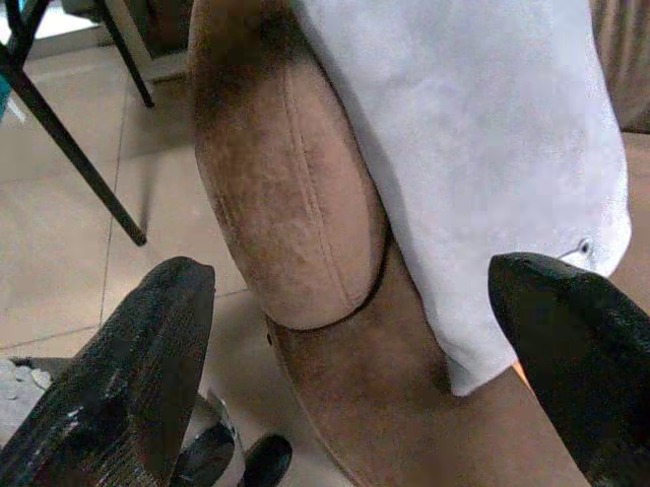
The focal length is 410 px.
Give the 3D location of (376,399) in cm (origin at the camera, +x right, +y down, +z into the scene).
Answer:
(4.4, 13.7, 35.0)

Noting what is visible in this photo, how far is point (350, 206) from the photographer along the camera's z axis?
0.998 feet

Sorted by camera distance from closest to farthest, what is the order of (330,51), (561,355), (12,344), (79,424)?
(79,424) → (561,355) → (330,51) → (12,344)

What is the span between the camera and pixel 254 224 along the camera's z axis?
0.975 ft

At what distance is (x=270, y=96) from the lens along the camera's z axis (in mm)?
266

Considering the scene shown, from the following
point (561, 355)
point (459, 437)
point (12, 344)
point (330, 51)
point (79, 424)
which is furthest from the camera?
point (12, 344)

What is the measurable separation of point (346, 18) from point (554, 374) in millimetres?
221

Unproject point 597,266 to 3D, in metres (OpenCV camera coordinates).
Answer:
(0.217, 0.022, 0.324)

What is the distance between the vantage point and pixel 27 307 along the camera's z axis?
86.4cm

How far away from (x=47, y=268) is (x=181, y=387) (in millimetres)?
1016

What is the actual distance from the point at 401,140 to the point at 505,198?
8.3 cm

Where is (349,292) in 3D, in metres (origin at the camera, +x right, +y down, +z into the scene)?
(0.021, 0.045, 0.342)

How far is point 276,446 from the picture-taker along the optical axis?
0.669m

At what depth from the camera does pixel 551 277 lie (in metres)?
0.081

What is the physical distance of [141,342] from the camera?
0.214ft

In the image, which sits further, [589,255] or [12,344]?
[12,344]

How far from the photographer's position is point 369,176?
12.00 inches

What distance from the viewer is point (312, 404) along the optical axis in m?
0.373

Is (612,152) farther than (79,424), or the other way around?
(612,152)

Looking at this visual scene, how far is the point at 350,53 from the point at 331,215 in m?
0.109

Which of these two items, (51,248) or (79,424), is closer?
(79,424)

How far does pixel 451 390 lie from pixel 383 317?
0.084 meters

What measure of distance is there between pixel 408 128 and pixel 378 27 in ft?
0.199
